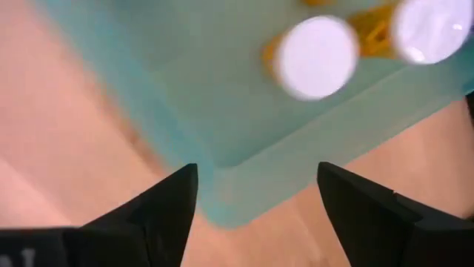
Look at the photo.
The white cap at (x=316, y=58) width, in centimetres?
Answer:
4.8 centimetres
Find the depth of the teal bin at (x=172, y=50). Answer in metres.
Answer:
0.189 metres
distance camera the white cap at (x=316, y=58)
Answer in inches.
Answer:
5.2 inches
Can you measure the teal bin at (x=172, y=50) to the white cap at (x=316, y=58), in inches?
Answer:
4.5 inches
